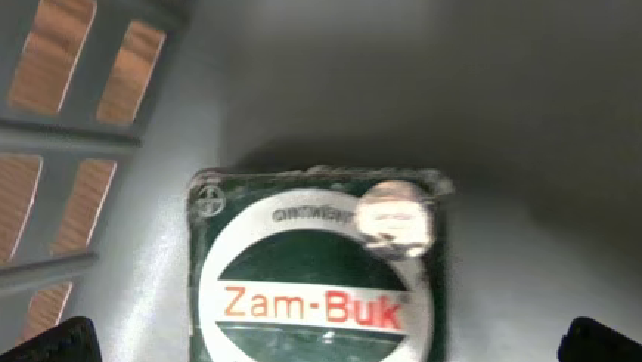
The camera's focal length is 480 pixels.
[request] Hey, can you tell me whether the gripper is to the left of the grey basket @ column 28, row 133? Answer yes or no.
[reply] No.
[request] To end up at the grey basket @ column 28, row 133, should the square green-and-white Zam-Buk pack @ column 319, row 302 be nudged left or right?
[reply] Left.
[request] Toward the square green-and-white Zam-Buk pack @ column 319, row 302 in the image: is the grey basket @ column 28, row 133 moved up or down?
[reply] Down.
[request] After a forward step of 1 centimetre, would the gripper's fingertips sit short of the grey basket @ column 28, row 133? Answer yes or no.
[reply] Yes.
